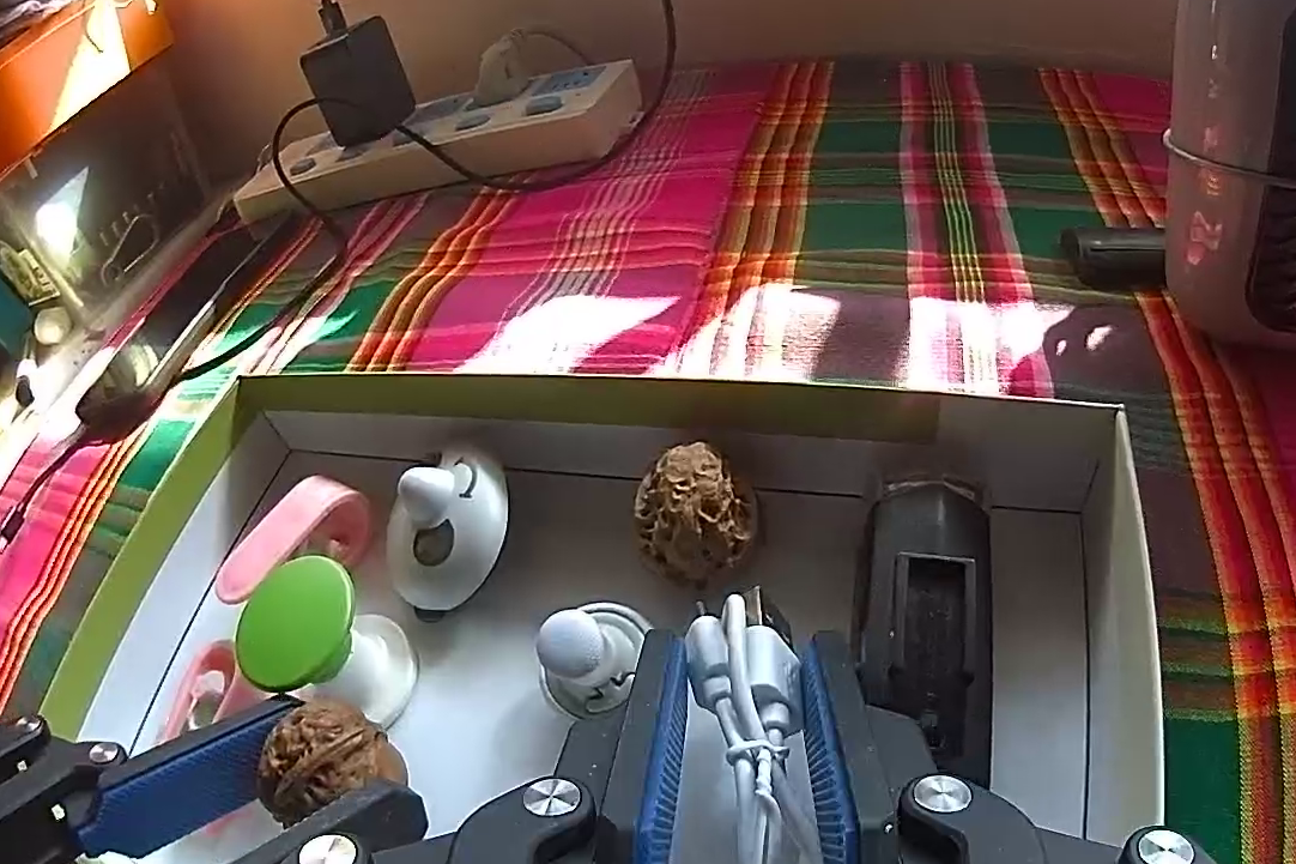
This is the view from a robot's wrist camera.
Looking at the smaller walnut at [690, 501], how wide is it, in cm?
~2.4 centimetres.
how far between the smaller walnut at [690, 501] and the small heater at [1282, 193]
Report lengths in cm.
~16.2 centimetres.
